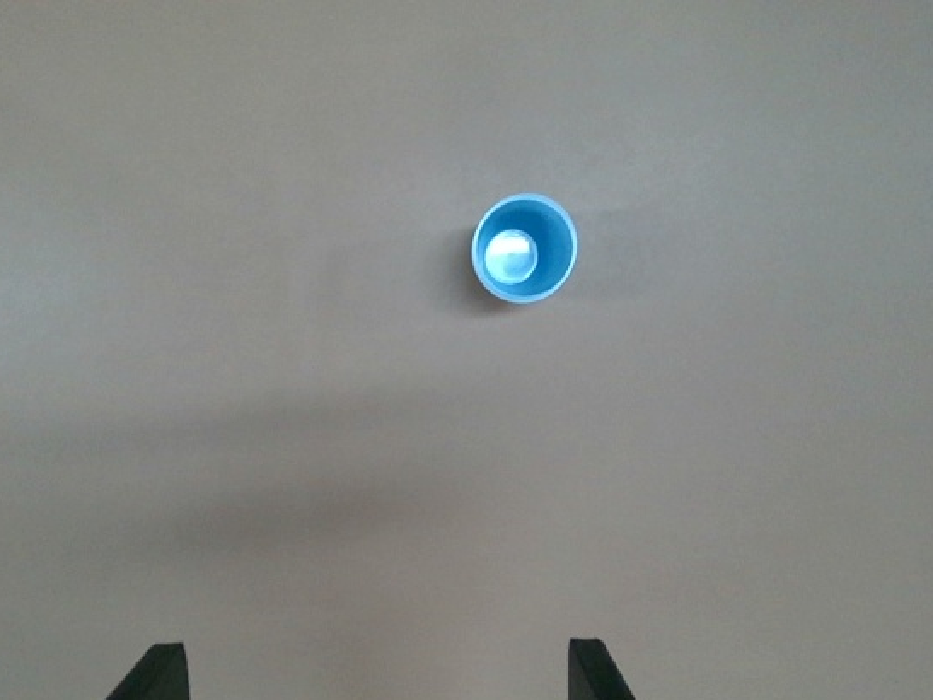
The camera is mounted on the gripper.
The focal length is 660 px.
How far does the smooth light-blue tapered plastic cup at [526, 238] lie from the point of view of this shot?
Approximately 585 mm
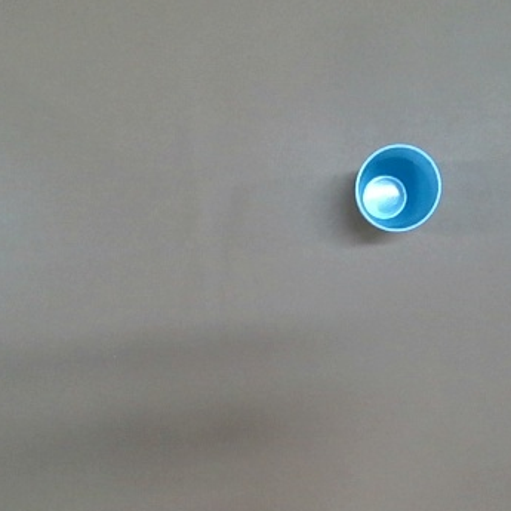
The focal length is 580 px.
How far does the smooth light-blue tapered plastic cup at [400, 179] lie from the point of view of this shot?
Approximately 612 mm
